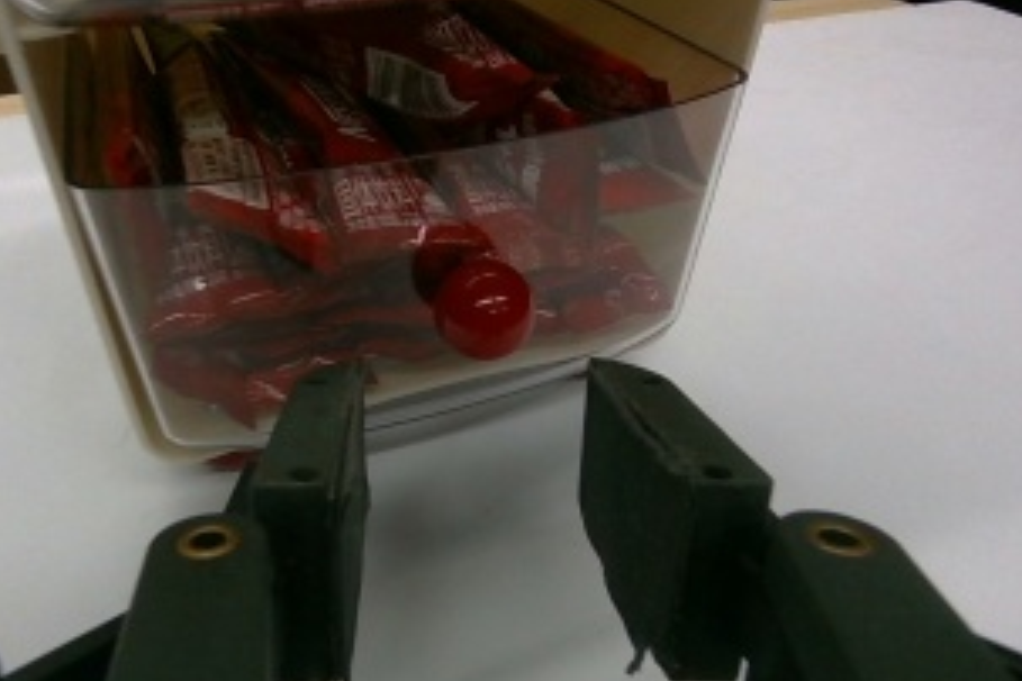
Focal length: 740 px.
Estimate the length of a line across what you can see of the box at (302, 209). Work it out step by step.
Real span ~ 12.6 cm
Endpoints: (62, 209), (710, 209)
Apparent span = 710 - 62 = 648 px
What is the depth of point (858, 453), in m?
0.17
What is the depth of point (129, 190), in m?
0.12
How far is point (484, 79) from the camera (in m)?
0.14
